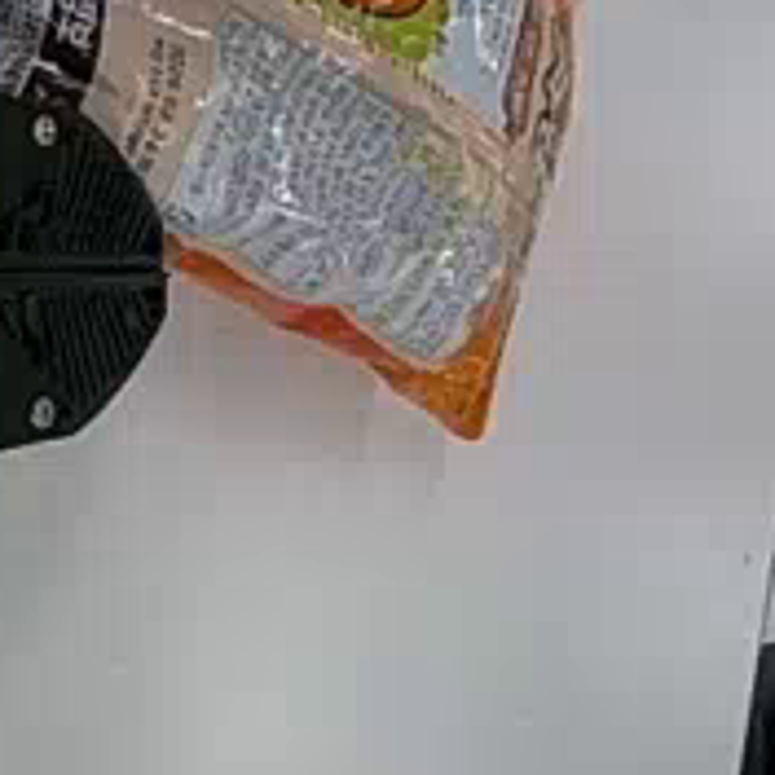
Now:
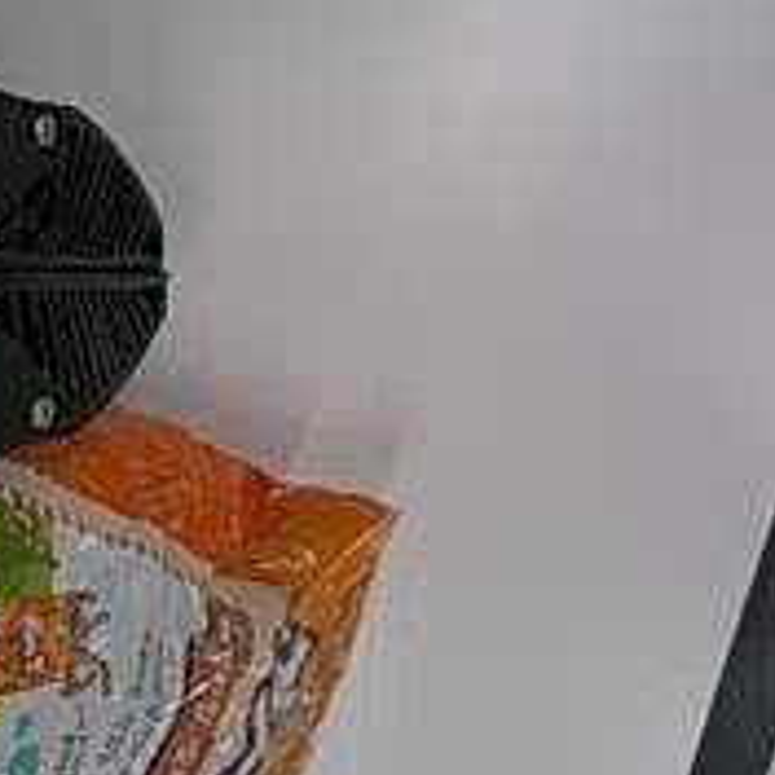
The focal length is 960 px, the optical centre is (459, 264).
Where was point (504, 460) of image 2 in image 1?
[650, 235]
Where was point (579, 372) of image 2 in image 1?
[687, 165]
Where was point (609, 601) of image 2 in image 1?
[724, 338]
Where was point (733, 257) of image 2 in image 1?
[771, 68]
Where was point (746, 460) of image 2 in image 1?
out of view
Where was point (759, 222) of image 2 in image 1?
out of view
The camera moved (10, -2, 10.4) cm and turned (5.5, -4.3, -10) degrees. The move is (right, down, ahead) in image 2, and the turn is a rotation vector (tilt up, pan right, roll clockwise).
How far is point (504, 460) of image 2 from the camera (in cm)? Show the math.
In image 1: (650, 235)
Lens distortion: small
Corrected for the turn = (650, 235) rotated by (-5.5, 4.3, 10) degrees = (721, 368)
Disparity in x = 721 - 504 = 217 px
Pixels from centre = 721 - 459 = 262 px
Depth = (focal length * move right - pixels from centre * move ahead) / disparity = (960 * 10 - 262 * 10.4) / 217 = (9600 - 2724.8) / 217 = 6875.2 / 217 = 31.7 cm
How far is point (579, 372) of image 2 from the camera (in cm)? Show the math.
In image 1: (687, 165)
Lens distortion: small
Corrected for the turn = (687, 165) rotated by (-5.5, 4.3, 10) degrees = (769, 304)
Disparity in x = 769 - 579 = 190 px
Pixels from centre = 769 - 459 = 310 px
Depth = (focal length * move right - pixels from centre * move ahead) / disparity = (960 * 10 - 310 * 10.4) / 190 = (9600 - 3224) / 190 = 6376 / 190 = 33.6 cm
